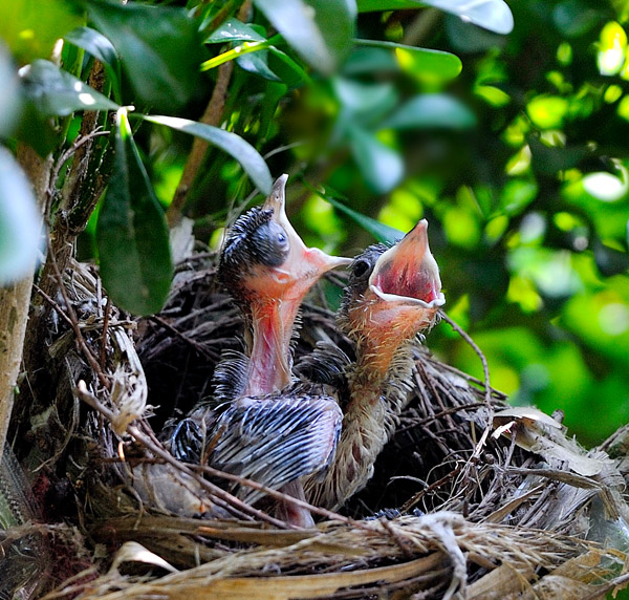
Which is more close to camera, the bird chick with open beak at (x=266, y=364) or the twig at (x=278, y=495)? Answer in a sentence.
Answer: The closer one is the twig.
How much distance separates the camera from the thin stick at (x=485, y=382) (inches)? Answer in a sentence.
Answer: I'd estimate 11.8 in.
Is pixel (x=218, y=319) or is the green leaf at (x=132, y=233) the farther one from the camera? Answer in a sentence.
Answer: Pixel (x=218, y=319) is farther.
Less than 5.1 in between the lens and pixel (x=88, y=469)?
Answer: No.
